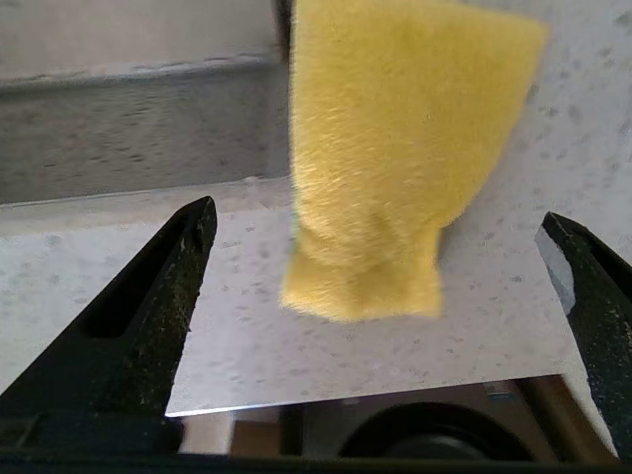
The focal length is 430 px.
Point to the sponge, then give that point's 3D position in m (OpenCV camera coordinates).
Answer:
[393, 164], at (0.020, -0.019, 0.111)

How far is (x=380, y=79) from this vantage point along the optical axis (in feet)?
0.345

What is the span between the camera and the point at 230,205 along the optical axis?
14.9 centimetres

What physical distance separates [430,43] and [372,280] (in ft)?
0.220

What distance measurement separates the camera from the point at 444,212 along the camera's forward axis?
11.8cm

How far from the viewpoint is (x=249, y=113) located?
0.778ft

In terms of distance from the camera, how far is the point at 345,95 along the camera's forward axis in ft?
0.348

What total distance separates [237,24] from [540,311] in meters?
0.277

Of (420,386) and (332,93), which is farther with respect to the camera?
(420,386)

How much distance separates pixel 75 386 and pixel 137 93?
0.270m

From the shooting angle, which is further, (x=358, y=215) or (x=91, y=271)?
(x=91, y=271)

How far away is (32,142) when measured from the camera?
0.237m

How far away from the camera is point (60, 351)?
2.76 inches

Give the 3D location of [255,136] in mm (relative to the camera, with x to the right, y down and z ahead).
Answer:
(-30, -49, 210)

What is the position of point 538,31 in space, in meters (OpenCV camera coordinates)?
(0.060, -0.056, 0.111)

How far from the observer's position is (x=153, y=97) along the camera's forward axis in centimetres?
27.9

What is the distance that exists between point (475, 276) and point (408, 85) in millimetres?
79
